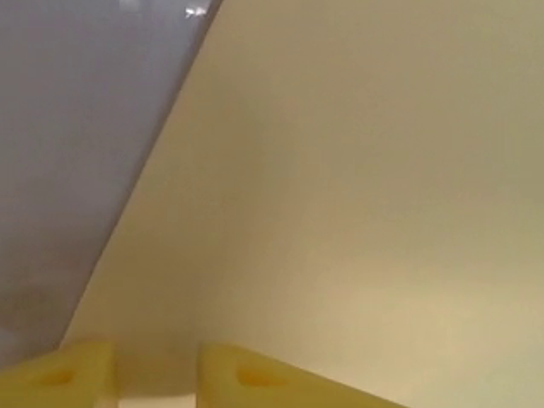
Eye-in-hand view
The z-distance from the camera to the point at (290, 24) is 8.6 centimeters.
The vector from the point at (186, 144) to the sheet @ (437, 89) has a length of 3.7 centimeters.
The point at (60, 262) and the point at (92, 183) sit about 1.2 centimeters from each other.
In camera coordinates, the sheet @ (437, 89) has a depth of 9.8 centimeters.
The range from the camera to the point at (92, 183) is 8.4 centimeters.
The segment joining the point at (295, 79) and the point at (290, 24) has a length of 0.7 centimeters.
The distance from the camera to the point at (217, 98) is 8.6 centimeters.
The distance from the point at (94, 152) to the point at (217, 98) is 1.7 centimeters.
